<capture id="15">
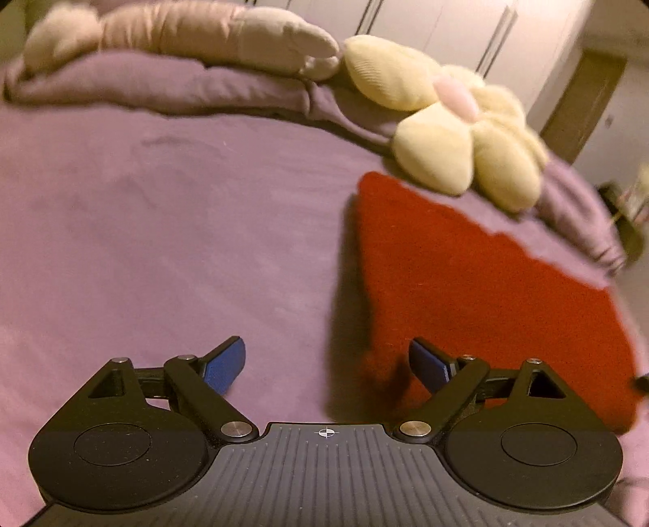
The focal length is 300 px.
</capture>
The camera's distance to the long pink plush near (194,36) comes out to 361 millimeters.
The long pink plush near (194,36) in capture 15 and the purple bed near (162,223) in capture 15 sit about 378 millimeters from each other.
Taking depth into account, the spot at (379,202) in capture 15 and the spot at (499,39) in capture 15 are 1993 millimeters apart.
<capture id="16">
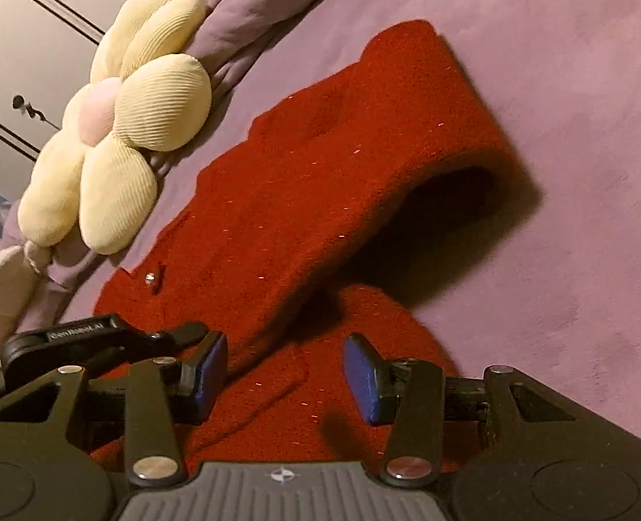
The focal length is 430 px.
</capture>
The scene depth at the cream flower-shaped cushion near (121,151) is 601 millimeters.
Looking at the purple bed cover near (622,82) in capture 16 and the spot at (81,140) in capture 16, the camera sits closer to the purple bed cover near (622,82) in capture 16.
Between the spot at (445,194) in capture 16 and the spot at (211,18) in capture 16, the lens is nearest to the spot at (445,194) in capture 16.
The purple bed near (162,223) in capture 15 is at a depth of 232 millimeters.
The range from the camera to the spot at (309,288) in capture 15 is 241 millimeters.
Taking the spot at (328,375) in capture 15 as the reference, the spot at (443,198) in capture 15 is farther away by 261 millimeters.
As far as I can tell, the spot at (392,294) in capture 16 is 206 millimeters from the camera.
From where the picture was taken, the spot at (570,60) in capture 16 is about 183 millimeters away.
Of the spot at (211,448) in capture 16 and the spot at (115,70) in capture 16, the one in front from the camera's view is the spot at (211,448) in capture 16.
